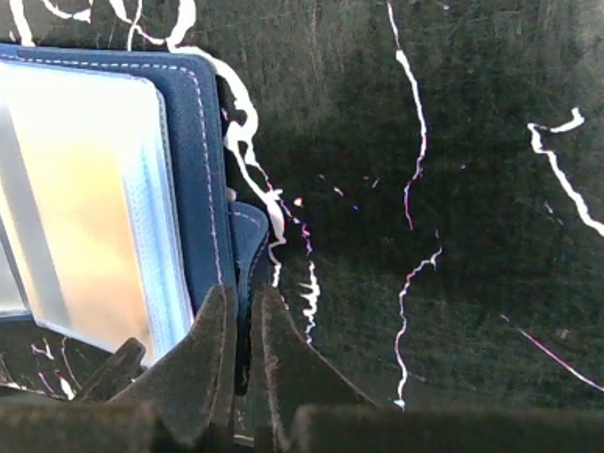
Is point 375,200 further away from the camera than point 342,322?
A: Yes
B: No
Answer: B: No
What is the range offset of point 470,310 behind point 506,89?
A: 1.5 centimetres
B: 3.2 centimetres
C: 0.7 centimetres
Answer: B: 3.2 centimetres
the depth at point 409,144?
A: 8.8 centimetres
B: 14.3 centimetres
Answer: B: 14.3 centimetres
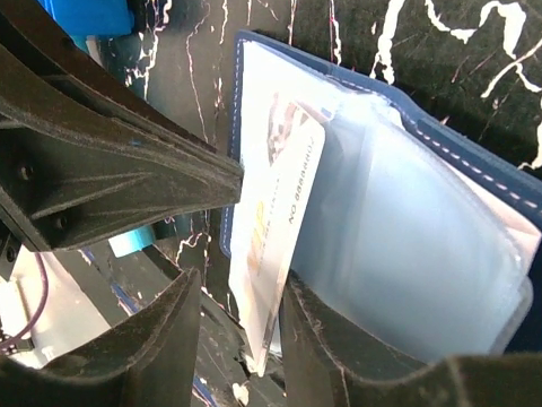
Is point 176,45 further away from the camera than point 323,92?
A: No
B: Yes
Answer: B: Yes
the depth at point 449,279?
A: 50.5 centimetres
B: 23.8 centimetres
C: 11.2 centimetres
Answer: C: 11.2 centimetres
